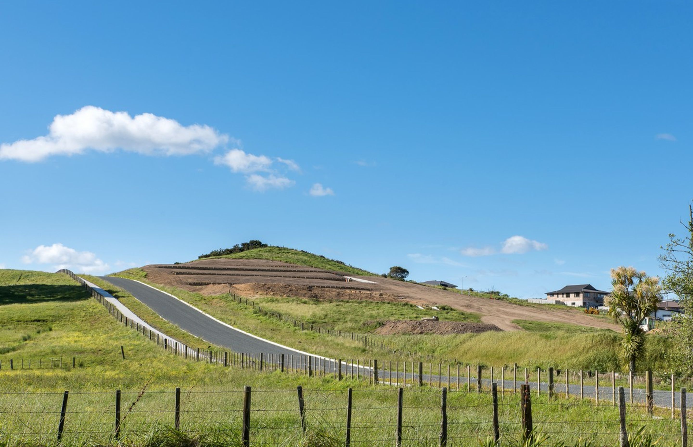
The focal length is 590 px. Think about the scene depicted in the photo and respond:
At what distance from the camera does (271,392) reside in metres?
24.0

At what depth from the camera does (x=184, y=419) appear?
608 inches

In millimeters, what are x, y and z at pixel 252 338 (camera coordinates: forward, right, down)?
(56562, -8963, 10983)

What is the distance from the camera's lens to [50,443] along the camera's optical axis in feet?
39.1

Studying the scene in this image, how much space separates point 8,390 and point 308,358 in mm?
17014

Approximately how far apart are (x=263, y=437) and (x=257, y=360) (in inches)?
1153

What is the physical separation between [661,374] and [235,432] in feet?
92.5

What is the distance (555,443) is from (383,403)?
9.89 meters

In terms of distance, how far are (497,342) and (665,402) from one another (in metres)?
22.0

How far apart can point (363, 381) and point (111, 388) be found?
41.6 ft

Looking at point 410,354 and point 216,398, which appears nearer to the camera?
point 216,398

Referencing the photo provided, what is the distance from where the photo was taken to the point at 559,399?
24.2 meters

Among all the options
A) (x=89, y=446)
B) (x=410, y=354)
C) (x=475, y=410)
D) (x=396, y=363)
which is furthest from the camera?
(x=410, y=354)

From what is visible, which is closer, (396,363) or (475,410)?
(475,410)

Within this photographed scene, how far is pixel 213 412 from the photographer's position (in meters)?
16.4

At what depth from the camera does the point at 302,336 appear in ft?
193

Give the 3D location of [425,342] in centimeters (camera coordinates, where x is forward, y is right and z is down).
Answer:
(5294, 706, 1058)

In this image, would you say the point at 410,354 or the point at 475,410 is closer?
the point at 475,410

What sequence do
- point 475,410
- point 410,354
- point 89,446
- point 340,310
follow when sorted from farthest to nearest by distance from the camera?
point 340,310 > point 410,354 > point 475,410 > point 89,446

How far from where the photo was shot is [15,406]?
57.0 feet

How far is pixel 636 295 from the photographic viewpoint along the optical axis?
38.4m

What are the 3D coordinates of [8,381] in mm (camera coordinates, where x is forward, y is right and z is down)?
(32969, -18791, 8770)

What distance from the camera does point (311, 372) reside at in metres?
35.3
